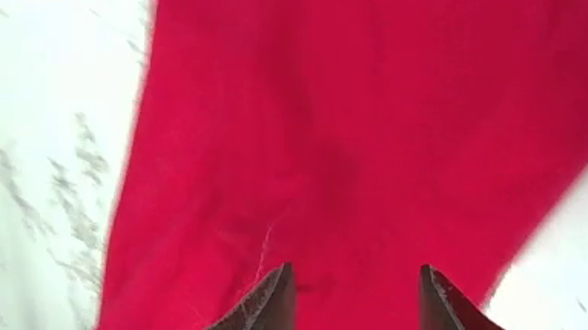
Teleop check — nudging the hand 30 cm forward, would it still be short of the red cloth located at 412,25? Yes or no?
Answer:
no
Looking at this frame, should the TCP go left to align with the red cloth located at 412,25? Yes or no?
Answer:
no
